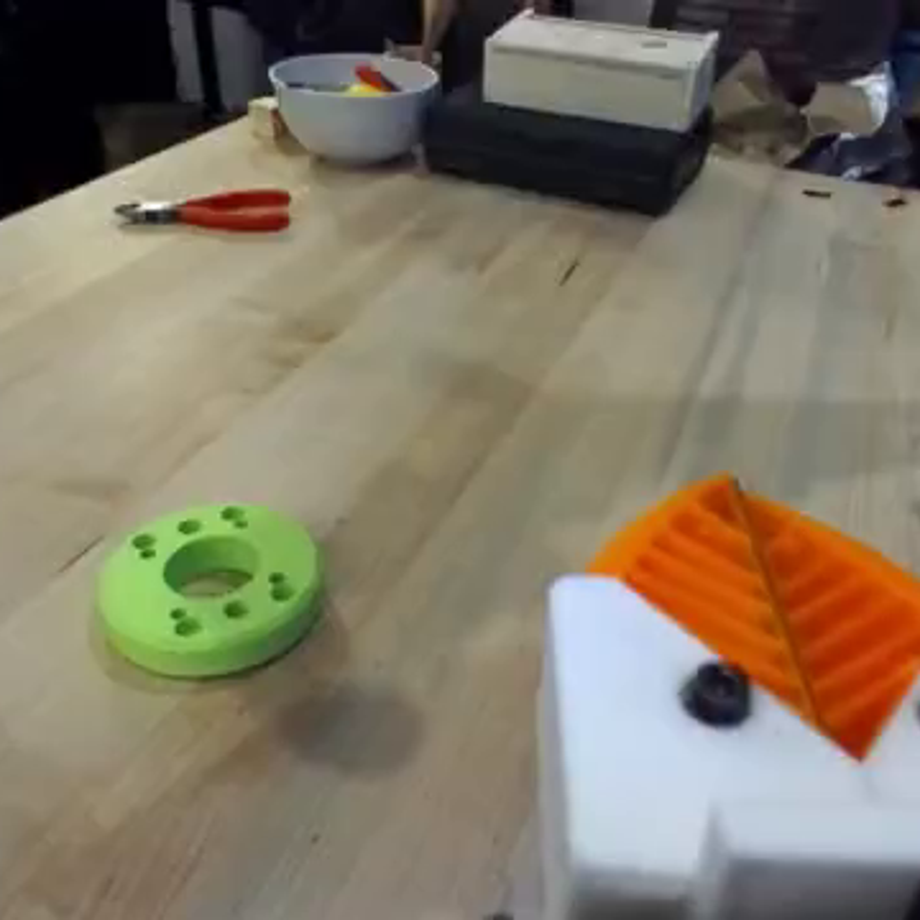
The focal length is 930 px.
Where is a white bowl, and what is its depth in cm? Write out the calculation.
Position in the image: (356, 103)
Opposite edges: (277, 104), (425, 113)
Apparent span = √((425 - 277)² + (113 - 104)²) = 148 px
Real span ≈ 12.8 cm
Depth = focal length × real span / apparent span = 930 × 12.8 / 148 = 80.4 cm
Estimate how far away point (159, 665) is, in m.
0.354
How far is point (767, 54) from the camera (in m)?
1.614
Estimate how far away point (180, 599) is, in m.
0.365
